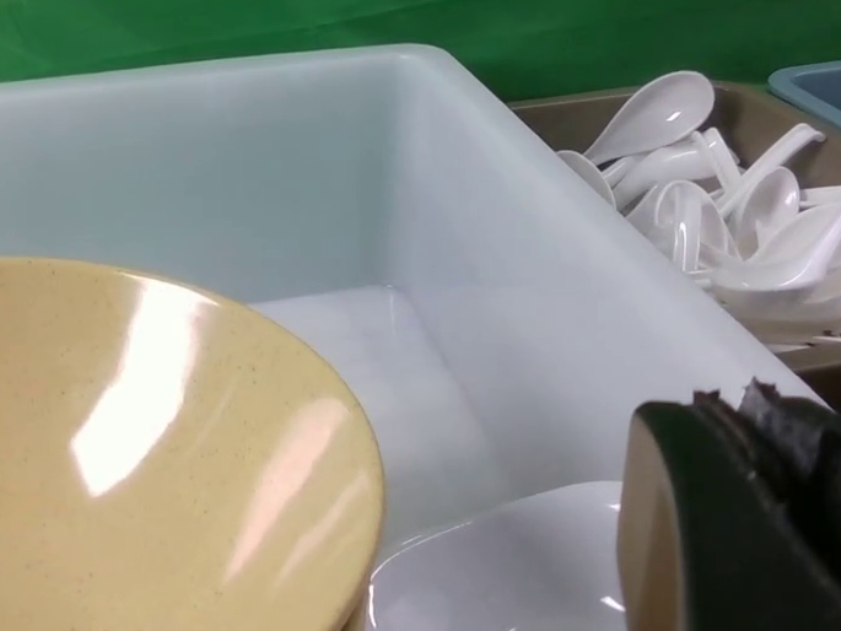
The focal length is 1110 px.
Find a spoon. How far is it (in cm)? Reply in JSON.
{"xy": [663, 113], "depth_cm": 69.3}
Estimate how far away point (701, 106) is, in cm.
68.4
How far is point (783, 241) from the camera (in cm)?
56.6
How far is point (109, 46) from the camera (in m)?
0.644
